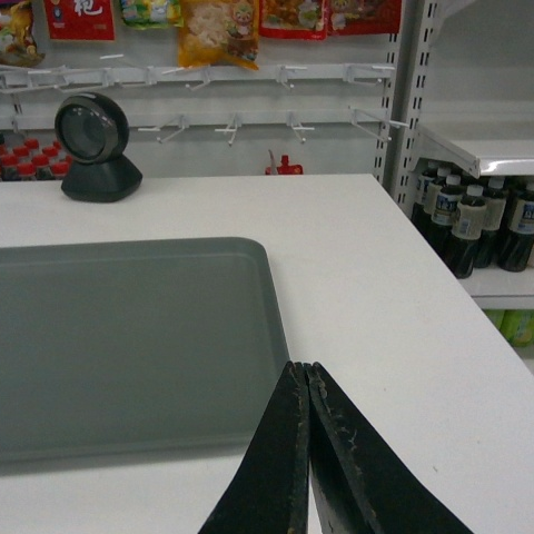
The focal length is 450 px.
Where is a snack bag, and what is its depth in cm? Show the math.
Pixel: (219, 32)
Edges: (180, 32), (257, 35)
Size in the image = √((257 - 180)² + (35 - 32)²) = 77 px
Real size ≈ 17.2 cm
Depth = focal length · real size / size in the image = 450 · 17.2 / 77 = 100.5 cm
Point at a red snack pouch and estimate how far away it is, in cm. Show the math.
Pixel: (347, 19)
Edges: (329, 17), (399, 17)
Size in the image = 399 - 329 = 70 px
Real size ≈ 15.7 cm
Depth = focal length · real size / size in the image = 450 · 15.7 / 70 = 100.9 cm
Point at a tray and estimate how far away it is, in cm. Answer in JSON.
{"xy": [179, 322], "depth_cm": 37.1}
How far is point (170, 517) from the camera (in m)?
0.23
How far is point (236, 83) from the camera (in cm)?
106.8
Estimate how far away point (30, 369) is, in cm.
32.6
